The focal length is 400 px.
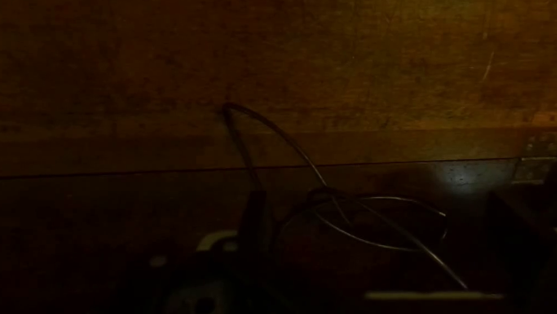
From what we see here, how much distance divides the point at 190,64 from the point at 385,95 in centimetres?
18.6

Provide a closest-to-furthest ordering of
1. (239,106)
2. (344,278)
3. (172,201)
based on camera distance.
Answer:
(239,106) < (172,201) < (344,278)

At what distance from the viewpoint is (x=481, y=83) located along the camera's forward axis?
1.281 ft

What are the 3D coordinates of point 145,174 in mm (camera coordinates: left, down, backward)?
(133, 17, -416)

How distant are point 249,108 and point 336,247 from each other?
0.206 meters

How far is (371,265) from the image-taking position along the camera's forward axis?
501 mm

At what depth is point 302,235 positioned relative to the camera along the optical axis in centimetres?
46.9

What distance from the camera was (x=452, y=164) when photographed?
1.427ft

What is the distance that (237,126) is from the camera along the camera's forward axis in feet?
1.300

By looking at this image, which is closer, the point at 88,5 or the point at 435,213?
the point at 88,5

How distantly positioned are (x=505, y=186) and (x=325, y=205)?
0.213 meters

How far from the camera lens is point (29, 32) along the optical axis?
0.343 metres

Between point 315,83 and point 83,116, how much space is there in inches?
8.48

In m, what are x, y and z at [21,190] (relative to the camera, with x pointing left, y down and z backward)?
(0.252, 0.033, -0.416)

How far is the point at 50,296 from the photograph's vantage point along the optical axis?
49.2 cm

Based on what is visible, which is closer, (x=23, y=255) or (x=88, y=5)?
(x=88, y=5)

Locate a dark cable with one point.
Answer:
[326, 189]

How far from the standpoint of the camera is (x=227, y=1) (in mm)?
339
